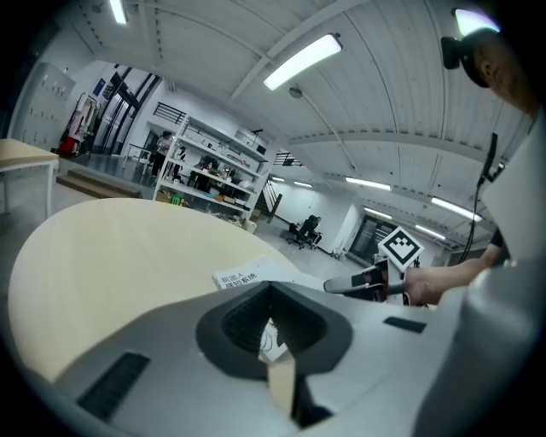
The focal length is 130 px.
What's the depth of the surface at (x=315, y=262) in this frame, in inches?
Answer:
145.0 in
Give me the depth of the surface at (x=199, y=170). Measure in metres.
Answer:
2.081 m
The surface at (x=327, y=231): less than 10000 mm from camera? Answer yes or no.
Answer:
yes
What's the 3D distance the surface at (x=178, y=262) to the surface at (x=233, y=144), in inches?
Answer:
113.9 in
